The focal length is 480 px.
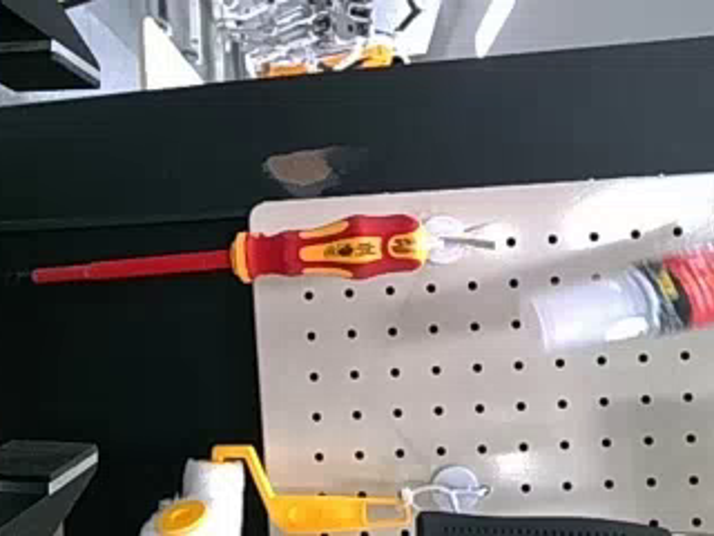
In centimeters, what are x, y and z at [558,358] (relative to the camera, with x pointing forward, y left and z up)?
(34.5, -14.1, -6.3)

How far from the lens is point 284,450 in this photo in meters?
0.344

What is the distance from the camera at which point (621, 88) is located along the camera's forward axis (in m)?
0.386

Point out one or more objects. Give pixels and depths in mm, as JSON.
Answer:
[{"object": "red-and-yellow screwdriver", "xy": [329, 249], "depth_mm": 241}]

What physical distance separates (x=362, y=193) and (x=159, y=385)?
224 mm

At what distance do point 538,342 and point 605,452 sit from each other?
3.50 inches

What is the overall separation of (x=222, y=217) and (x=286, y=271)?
0.453 feet

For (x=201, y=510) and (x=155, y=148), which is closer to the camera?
(x=201, y=510)

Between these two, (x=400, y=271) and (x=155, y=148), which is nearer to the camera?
(x=400, y=271)

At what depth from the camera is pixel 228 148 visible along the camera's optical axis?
1.262 feet

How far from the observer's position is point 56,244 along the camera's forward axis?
0.374 m

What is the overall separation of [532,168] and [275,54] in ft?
7.250

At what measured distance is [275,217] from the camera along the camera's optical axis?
335 mm

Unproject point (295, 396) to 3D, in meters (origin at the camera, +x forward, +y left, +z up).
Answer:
(0.344, 0.044, -0.092)

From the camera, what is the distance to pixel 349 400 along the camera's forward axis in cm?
34.4

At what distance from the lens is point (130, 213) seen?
1.252 feet

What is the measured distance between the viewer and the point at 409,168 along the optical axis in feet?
1.271
